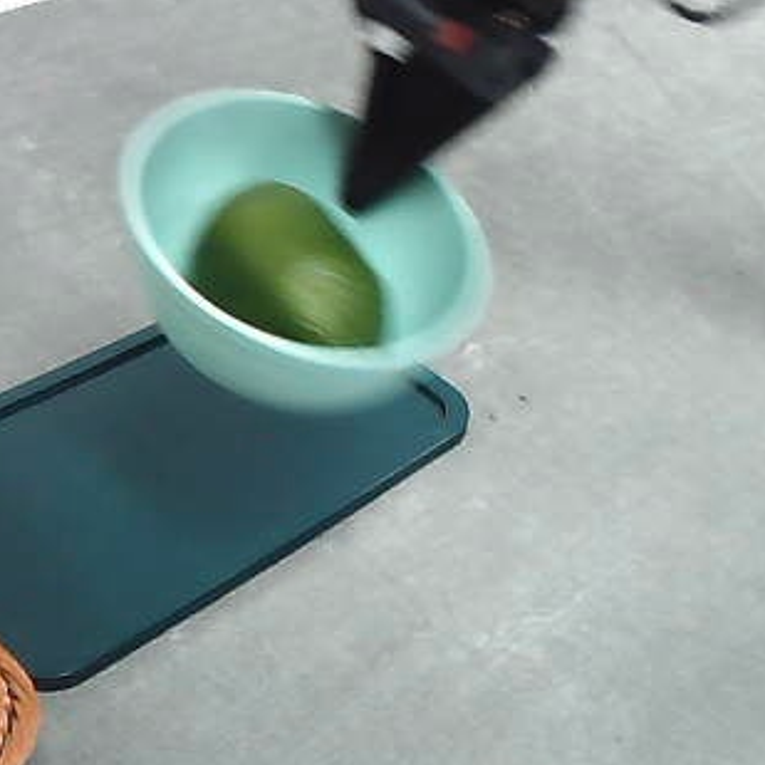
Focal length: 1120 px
How wide must the gripper open to fit around the teal bowl?
14.9 cm.
Judging from the image, how far is the teal bowl at <209, 144> from the dark tray at <105, 496>?
16.3 cm.
